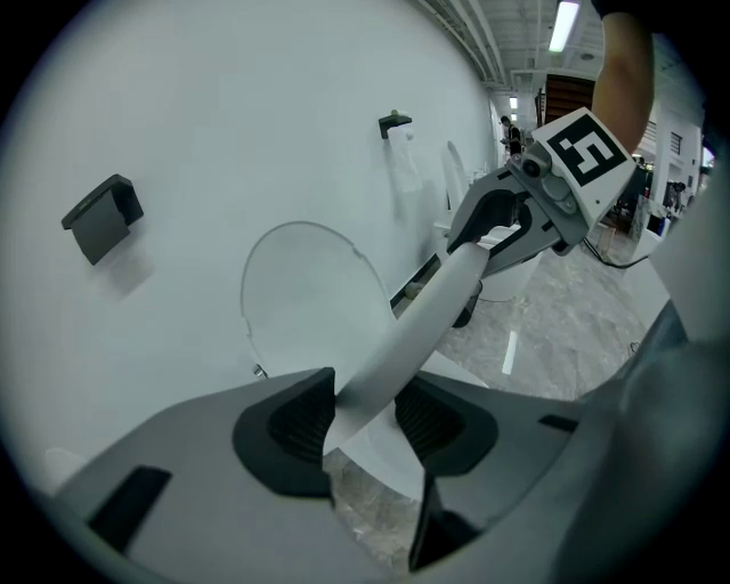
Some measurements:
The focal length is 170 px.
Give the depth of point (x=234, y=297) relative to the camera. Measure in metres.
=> 0.464 metres from the camera.
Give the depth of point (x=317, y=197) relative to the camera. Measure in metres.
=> 0.570 metres from the camera.
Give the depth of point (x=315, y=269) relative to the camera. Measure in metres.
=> 0.350 metres from the camera.
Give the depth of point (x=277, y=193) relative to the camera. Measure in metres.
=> 0.467 metres from the camera.
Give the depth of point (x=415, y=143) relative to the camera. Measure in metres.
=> 0.859 metres from the camera.
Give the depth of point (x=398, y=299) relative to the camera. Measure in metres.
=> 1.213 metres from the camera.
